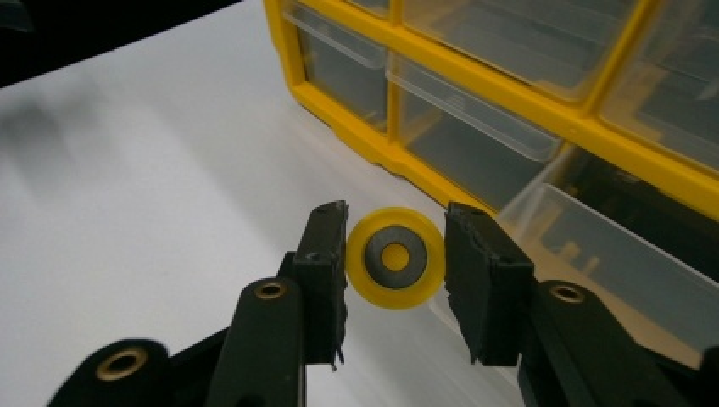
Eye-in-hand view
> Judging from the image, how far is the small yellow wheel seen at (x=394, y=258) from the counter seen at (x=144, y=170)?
Close to 31.9 centimetres.
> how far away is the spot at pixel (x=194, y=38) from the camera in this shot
Roughly 47.8 centimetres from the viewpoint.
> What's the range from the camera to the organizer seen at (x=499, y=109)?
19.5 centimetres.
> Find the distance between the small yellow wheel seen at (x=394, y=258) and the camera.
I'd estimate 8.6 centimetres.
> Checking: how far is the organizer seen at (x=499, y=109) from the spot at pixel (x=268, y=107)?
It comes to 25.2 centimetres.
